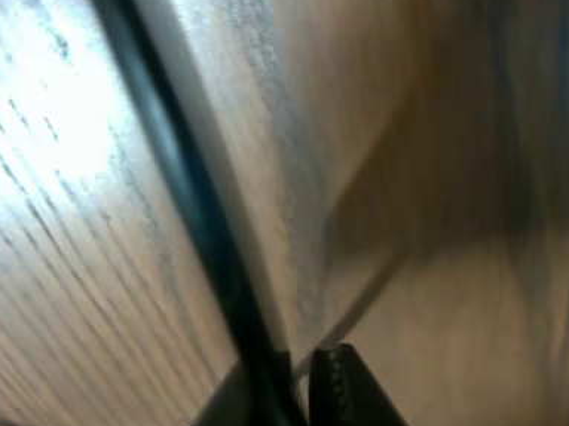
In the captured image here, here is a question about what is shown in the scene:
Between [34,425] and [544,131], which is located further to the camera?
[34,425]

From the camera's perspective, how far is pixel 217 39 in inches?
3.52

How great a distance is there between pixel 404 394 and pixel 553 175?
7.8 centimetres

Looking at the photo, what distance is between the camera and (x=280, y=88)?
94 millimetres

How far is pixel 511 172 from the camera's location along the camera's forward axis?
0.10 metres

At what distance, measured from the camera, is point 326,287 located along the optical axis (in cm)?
12.2

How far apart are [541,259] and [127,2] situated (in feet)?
0.35

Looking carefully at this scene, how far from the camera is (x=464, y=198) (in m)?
0.10

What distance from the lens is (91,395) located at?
151 millimetres

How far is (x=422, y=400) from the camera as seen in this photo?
145 millimetres

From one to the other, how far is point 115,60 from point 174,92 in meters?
0.01

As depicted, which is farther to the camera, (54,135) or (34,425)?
(34,425)

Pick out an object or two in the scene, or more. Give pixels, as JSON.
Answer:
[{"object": "black cable", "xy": [171, 156]}]

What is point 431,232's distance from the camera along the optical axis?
0.364 ft

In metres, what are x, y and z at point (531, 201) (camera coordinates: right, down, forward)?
(0.055, -0.003, 0.105)

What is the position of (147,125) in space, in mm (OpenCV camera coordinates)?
(-28, -18, 100)

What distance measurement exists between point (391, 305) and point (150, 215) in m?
0.06

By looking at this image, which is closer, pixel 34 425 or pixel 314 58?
pixel 314 58
